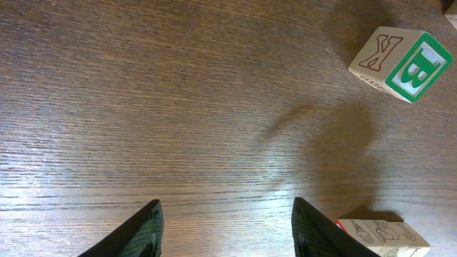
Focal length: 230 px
What's the left-right, up-down, front-back correction to get the jaws on the red line drawing @ (368, 63)? In mm, please. Leave out the unit. Positive means right and up and forward.
(82, 47, 66)
